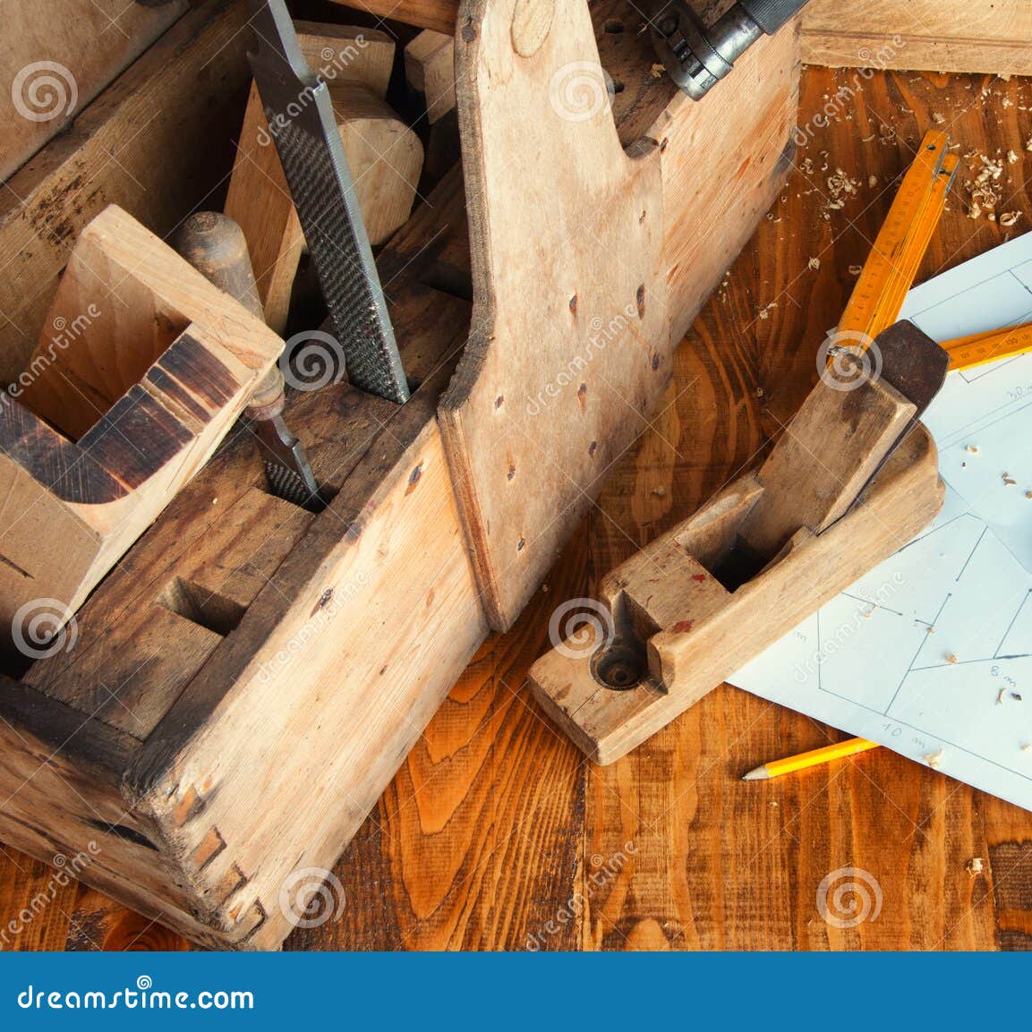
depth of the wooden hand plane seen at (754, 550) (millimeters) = 1109
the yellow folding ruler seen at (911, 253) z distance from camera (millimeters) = 1232
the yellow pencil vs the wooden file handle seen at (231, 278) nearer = wooden file handle
